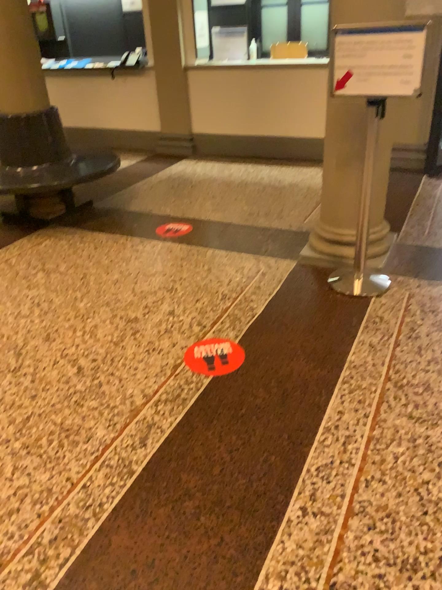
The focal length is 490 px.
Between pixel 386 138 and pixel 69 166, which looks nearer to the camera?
pixel 386 138

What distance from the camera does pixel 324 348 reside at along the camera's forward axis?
2414 millimetres

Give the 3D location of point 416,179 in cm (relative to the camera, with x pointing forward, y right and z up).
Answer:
(466, 188, 104)

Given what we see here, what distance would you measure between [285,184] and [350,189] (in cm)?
194

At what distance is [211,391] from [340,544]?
0.85 m

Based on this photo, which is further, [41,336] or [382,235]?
[382,235]

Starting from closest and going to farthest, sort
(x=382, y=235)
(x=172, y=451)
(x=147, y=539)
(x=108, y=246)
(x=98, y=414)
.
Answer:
(x=147, y=539) → (x=172, y=451) → (x=98, y=414) → (x=382, y=235) → (x=108, y=246)

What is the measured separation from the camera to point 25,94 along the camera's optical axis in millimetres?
3832

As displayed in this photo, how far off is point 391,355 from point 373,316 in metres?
0.36

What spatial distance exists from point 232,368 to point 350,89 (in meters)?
1.48

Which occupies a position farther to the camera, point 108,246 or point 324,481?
point 108,246

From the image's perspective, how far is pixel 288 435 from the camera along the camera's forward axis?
1916 millimetres

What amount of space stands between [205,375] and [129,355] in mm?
430

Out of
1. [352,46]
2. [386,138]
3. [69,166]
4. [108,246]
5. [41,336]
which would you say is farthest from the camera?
[69,166]

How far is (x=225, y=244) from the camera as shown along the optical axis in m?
3.61

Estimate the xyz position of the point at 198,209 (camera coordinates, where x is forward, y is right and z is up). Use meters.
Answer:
(4.34, -0.20, 0.70)

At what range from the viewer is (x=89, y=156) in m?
4.32

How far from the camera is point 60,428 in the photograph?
2.01m

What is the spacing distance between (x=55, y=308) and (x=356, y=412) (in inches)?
71.5

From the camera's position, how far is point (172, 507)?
1.65 metres

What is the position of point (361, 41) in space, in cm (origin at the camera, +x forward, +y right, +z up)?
(233, 67, 118)

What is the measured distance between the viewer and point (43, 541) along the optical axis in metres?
1.57

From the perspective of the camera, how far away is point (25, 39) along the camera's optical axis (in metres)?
3.71
